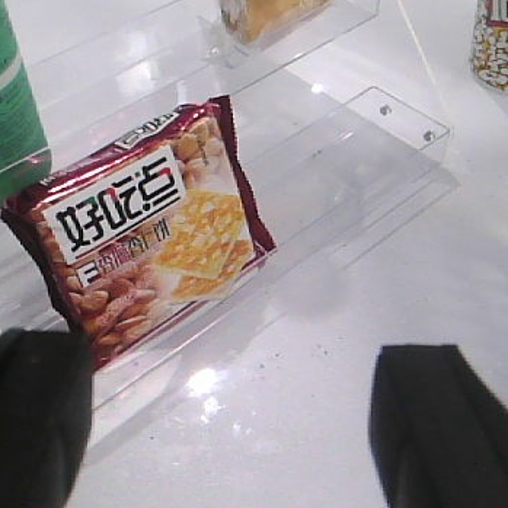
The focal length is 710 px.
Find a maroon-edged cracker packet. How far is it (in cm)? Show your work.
Location: (143, 232)
Endpoints: (48, 286), (243, 174)
Apparent span = sqrt((243 - 48)**2 + (286 - 174)**2) = 225 px
Actual span ~ 13.6 cm
Distance from the camera = focal length * actual span / apparent span = 710 * 13.6 / 225 = 42.9 cm
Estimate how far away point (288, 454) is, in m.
0.400
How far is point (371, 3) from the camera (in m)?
0.521
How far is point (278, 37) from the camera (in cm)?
47.7
